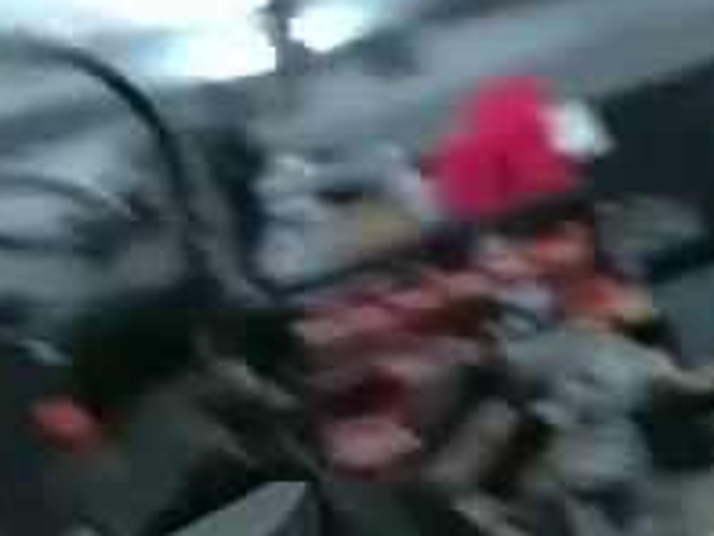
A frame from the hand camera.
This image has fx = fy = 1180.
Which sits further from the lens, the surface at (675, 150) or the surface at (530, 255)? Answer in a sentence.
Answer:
Ranking the surface at (530, 255) and the surface at (675, 150) by depth, the farther comes out as the surface at (675, 150).
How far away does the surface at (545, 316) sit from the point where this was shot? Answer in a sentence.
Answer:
Along the camera's viewing axis, the surface at (545, 316) is 2.39 meters out.
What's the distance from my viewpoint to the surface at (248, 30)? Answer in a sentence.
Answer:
Judging by eye, the surface at (248, 30) is 4.65 meters from the camera.
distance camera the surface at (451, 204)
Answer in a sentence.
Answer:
The camera sees the surface at (451, 204) at a depth of 2.45 meters.
